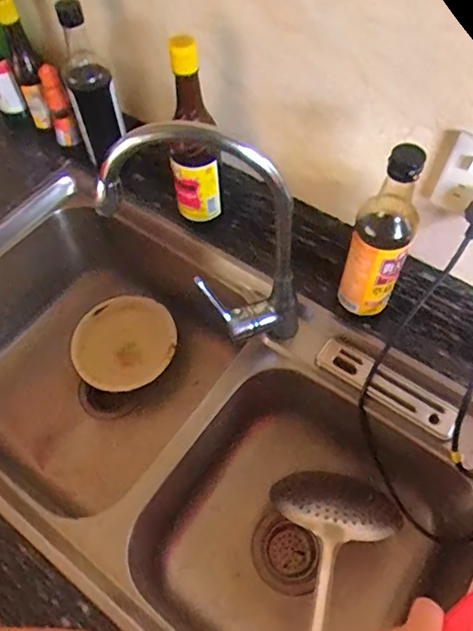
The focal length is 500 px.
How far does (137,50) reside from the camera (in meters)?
0.698

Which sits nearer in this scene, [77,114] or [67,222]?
[77,114]

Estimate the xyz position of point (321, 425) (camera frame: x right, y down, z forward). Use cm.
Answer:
(11.9, 15.5, 70.4)

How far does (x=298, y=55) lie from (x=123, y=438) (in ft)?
1.969

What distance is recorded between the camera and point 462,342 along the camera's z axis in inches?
23.99

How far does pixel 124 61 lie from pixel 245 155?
1.199ft

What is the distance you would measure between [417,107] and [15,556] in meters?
0.608

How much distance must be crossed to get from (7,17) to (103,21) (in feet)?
0.568

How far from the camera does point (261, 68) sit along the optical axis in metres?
0.562

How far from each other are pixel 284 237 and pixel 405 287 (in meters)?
0.209

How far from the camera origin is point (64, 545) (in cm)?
54.8

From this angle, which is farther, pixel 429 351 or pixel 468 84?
pixel 429 351

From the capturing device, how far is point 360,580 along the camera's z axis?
0.671 meters

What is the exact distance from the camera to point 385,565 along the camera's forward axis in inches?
26.22

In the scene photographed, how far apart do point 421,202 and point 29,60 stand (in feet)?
2.051

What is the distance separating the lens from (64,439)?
31.15 inches

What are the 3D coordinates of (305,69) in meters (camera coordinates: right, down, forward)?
(0.071, -0.251, 0.512)

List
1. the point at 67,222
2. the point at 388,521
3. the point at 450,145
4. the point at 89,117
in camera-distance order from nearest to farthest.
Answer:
the point at 450,145, the point at 388,521, the point at 89,117, the point at 67,222

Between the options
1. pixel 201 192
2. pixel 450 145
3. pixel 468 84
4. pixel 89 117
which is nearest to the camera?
pixel 468 84

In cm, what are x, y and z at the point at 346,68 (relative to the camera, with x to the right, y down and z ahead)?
(10.6, -23.7, 48.3)

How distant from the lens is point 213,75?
0.621 metres

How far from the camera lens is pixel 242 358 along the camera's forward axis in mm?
663

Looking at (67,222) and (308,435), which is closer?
(308,435)
